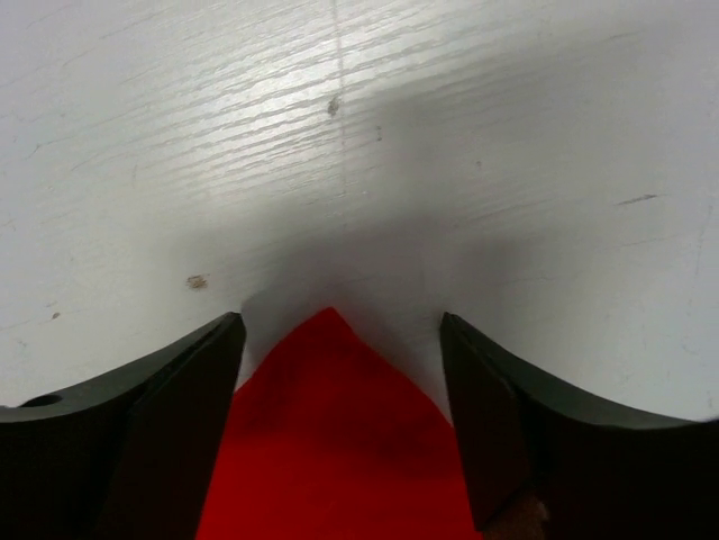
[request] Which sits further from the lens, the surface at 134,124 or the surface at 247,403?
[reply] The surface at 247,403
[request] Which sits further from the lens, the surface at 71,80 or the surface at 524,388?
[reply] The surface at 71,80
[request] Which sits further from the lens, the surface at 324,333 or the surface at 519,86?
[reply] The surface at 324,333
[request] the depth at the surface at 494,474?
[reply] 0.092 metres
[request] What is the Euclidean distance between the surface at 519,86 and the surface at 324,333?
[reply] 0.098 metres
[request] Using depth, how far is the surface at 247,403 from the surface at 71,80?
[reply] 0.119 metres
